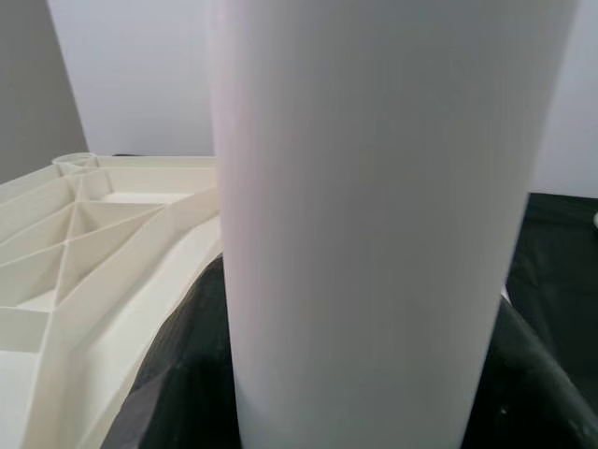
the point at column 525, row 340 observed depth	6 centimetres
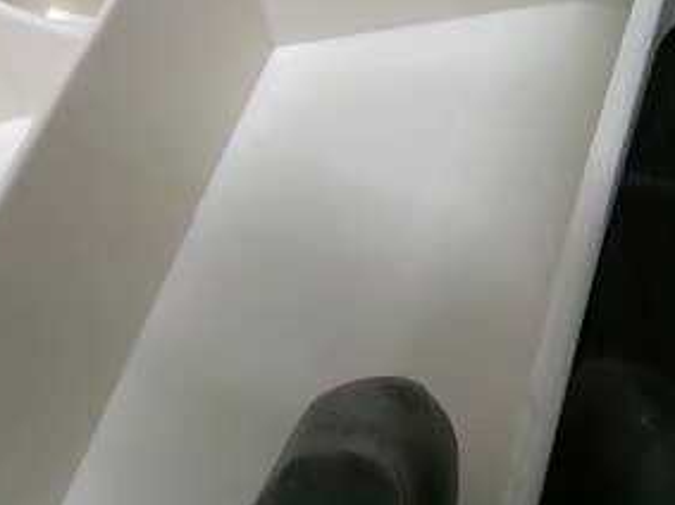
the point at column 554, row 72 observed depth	15 centimetres
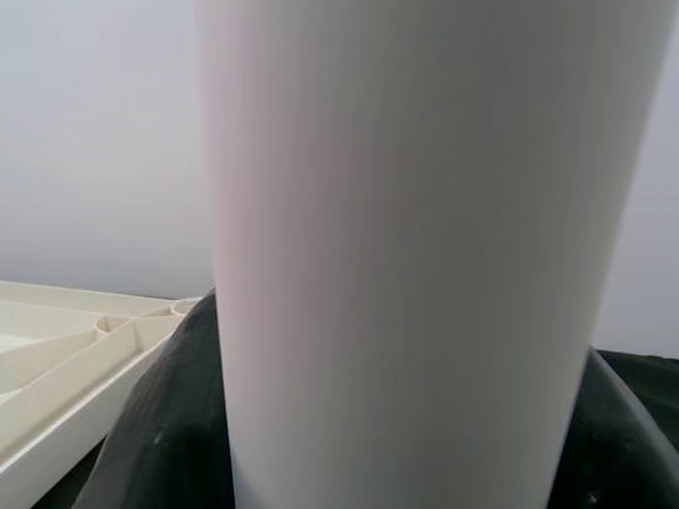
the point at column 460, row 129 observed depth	5 centimetres
